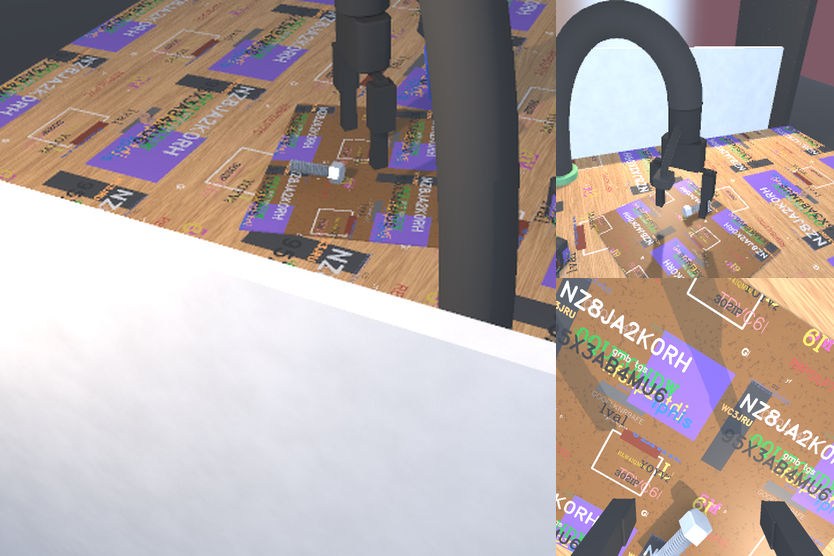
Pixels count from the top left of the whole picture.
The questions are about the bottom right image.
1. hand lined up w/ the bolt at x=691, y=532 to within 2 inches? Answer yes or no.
Yes.
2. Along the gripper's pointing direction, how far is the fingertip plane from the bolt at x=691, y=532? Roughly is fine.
Approximately 2 centimeters.
